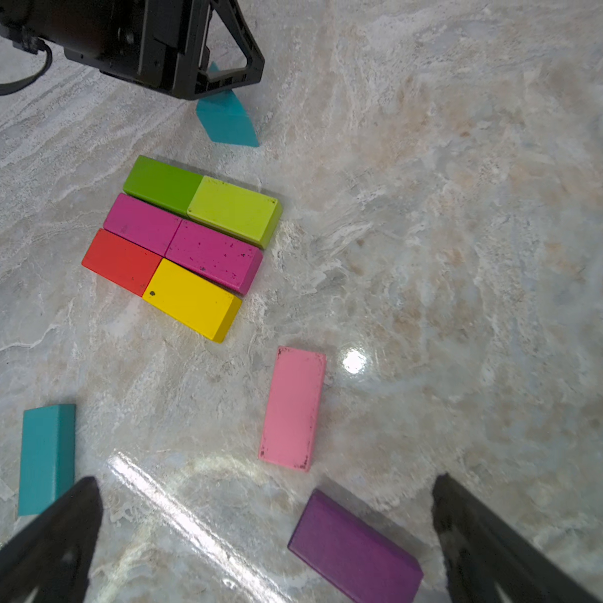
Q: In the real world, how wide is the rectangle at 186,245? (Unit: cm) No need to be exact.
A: 3 centimetres or so.
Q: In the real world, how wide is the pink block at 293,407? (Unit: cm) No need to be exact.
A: 3 centimetres or so.
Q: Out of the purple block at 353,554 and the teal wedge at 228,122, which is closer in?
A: It's the purple block.
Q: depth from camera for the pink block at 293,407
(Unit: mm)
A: About 189 millimetres from the camera.
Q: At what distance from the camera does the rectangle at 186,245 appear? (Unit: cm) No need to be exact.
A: 23 centimetres.
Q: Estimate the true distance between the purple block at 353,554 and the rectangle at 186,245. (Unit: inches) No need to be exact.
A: Just about 8 inches.
